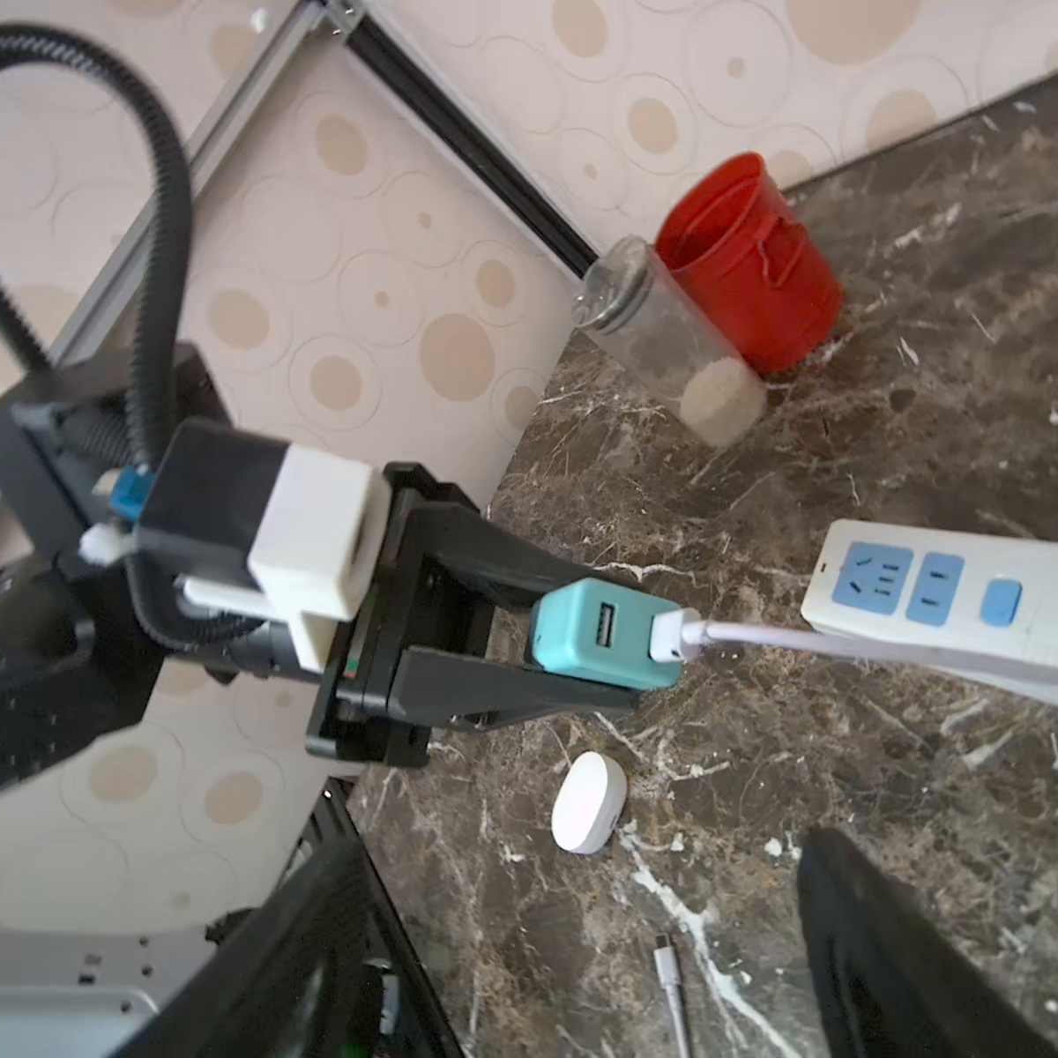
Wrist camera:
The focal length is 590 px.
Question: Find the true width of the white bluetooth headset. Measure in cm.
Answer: Something like 4.4cm.

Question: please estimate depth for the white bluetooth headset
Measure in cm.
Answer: Depth: 38.4cm.

